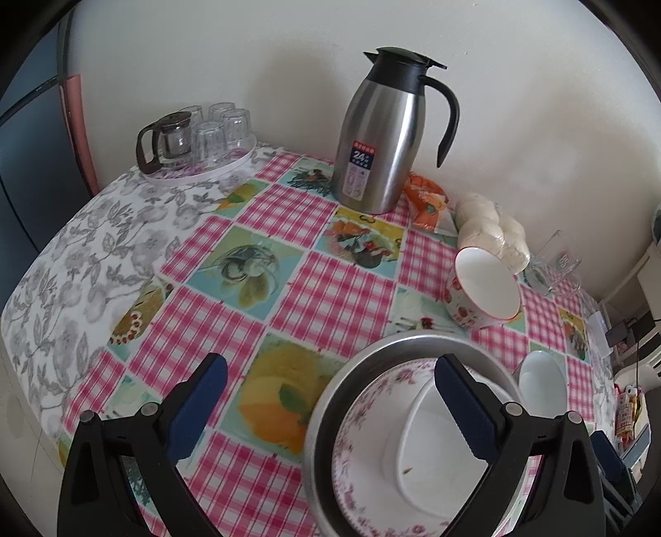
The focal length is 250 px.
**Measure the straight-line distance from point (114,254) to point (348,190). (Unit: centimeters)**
38.9

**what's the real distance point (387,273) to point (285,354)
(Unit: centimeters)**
17.4

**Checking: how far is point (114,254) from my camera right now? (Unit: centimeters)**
28.0

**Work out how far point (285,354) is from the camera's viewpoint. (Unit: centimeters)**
25.1

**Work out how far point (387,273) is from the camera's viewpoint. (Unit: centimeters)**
33.8

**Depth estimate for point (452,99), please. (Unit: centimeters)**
24.5

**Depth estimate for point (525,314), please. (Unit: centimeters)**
33.5

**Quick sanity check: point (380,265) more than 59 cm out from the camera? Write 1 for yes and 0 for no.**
0

